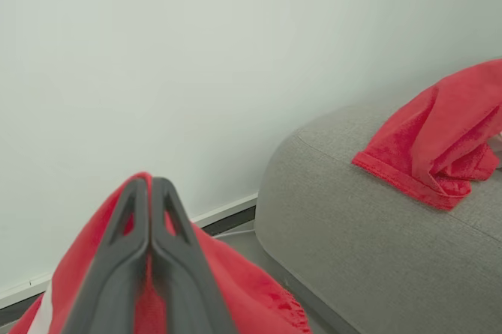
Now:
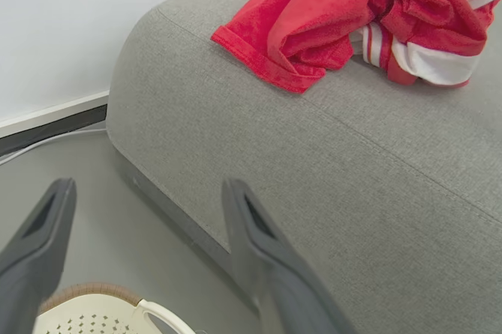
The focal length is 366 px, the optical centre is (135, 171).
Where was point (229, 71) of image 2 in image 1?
[371, 190]
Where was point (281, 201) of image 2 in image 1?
[441, 311]
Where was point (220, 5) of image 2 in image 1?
[355, 128]
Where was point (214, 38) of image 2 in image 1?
[354, 162]
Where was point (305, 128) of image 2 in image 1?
[455, 242]
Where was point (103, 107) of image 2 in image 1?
[248, 209]
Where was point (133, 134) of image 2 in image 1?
[283, 241]
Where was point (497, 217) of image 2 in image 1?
out of view
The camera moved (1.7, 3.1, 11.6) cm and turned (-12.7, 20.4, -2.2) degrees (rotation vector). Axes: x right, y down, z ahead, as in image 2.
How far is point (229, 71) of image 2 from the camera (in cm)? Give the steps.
Same point in image 1: (371, 190)
Lens distortion: small
With the camera's turn undone = (371, 190) rotated by (12.7, -20.4, 2.2) degrees = (217, 116)
Parallax in y = 116 - 71 = 45 px
Pixels from centre = 116 - 171 = -55 px
Depth = (focal length × move down - pixels from centre × move ahead) / parallax = (366 × 3.1 - (-55) × 11.6) / 45 = (1134.6 - (-638)) / 45 = 1772.6 / 45 = 39.4 cm
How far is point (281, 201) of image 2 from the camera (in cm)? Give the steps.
Same point in image 1: (441, 311)
Lens distortion: too large to triangulate
Depth ≈ 36.6 cm
